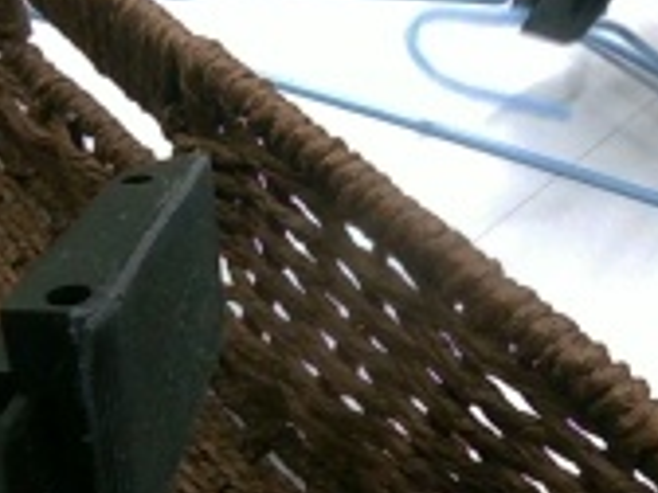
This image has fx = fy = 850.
The range from the camera to pixel (x=256, y=393) is 228 mm.
The range from the camera to pixel (x=76, y=416) is 80 mm.
The range from the camera to pixel (x=170, y=361) is 96 mm.
The range from the camera to the basket located at (x=417, y=408) is 170 mm.
The range from the camera to pixel (x=542, y=232) is 300 mm.
The range from the camera to pixel (x=45, y=60) is 254 mm.
The real-world distance between pixel (x=76, y=416) and the basket located at (x=417, y=408) is approximately 100 mm.
Between pixel (x=542, y=232) and pixel (x=256, y=393), the distance is 127 mm.
